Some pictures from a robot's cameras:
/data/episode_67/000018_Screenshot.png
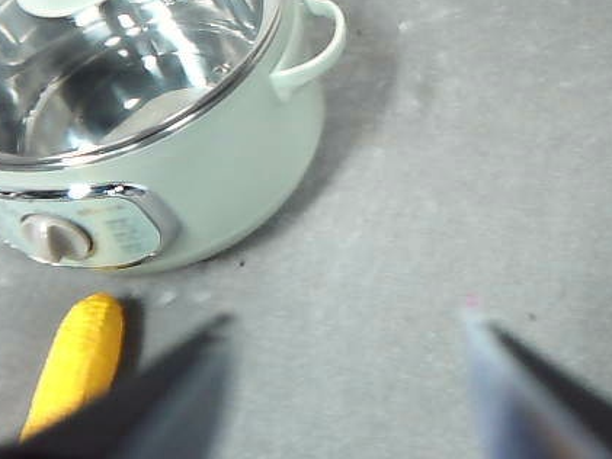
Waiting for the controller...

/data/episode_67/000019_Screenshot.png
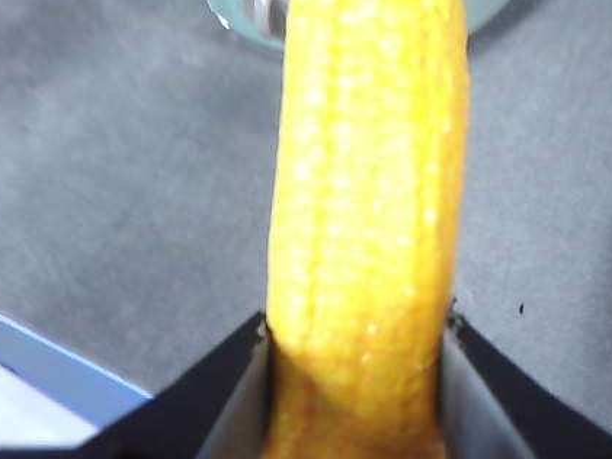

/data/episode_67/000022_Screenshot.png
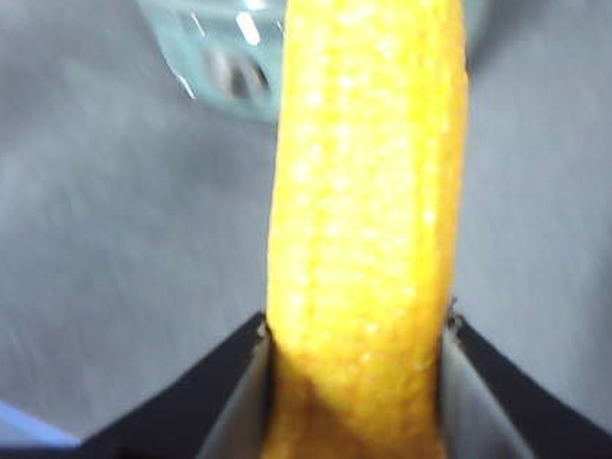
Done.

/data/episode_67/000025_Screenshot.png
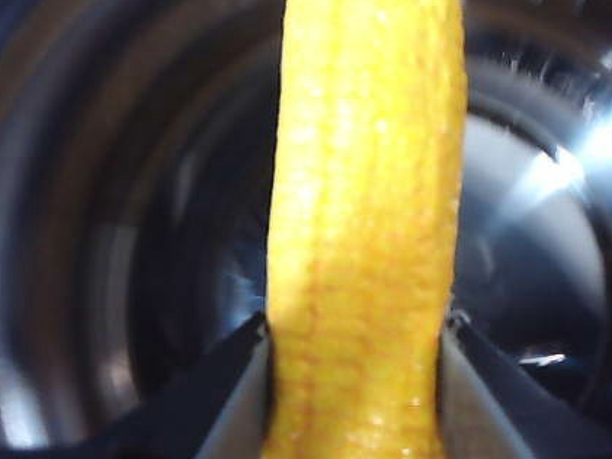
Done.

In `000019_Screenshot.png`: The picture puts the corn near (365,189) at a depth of 0.112 m.
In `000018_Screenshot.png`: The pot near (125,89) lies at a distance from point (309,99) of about 0.156 m.
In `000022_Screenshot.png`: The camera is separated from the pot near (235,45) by 0.365 m.
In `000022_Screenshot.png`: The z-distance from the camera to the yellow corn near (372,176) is 0.112 m.
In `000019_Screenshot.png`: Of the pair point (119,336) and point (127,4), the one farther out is point (127,4).
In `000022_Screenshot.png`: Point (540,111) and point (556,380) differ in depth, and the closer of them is point (556,380).
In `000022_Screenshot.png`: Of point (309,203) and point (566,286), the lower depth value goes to point (309,203).
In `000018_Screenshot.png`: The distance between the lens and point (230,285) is 0.449 m.
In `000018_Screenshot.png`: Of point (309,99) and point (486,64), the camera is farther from point (486,64).
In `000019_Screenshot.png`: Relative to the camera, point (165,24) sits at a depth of 0.503 m.
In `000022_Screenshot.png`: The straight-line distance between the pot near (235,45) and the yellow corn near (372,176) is 0.274 m.
